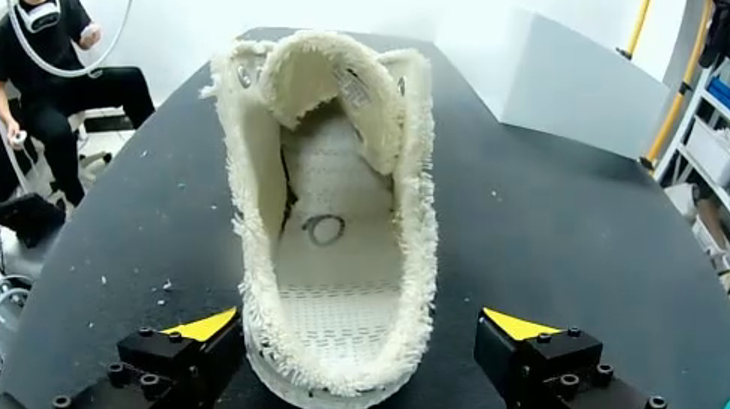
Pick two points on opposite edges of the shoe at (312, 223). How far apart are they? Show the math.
True span ~ 7.0 cm
Edges: (242, 236), (431, 204)
Span in the image = sqrt((431 - 242)**2 + (236 - 204)**2) = 192 px
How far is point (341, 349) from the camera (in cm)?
12.0
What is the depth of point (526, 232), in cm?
20.5
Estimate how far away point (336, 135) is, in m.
0.168
